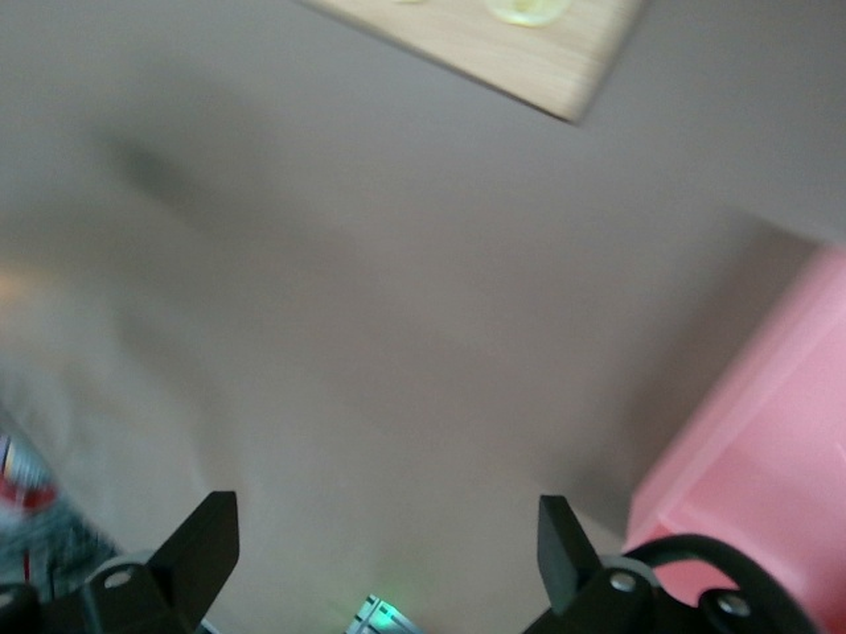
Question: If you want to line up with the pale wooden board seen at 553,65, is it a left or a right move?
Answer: right

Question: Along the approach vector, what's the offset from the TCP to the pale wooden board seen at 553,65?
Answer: 12.8 inches

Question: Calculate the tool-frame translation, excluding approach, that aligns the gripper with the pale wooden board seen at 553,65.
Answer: right: 5.1 inches and up: 10.0 inches

